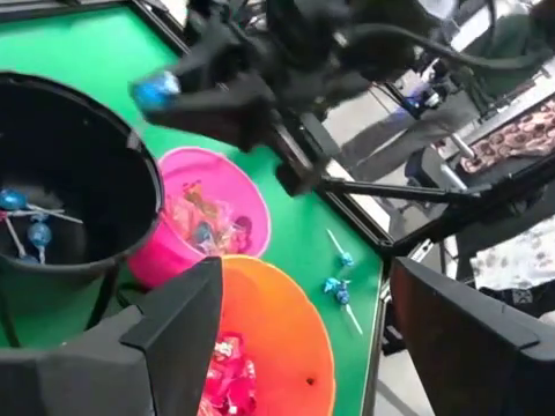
the black bucket near x=9, y=132 alignment move from the gripper axis (centimeters): left by 25.1, up by 0.9
forward reach from the jaw tips to the black bucket near x=9, y=132 (centimeters): 24.0
the pink bucket near x=168, y=255 side relative to gripper (left/right): left
approach-axis distance from the fingertips to the blue lollipop near x=39, y=232 (centimeters): 23.9
the blue lollipop near x=39, y=232 lateral displacement from the jaws (centimeters): left by 24.5
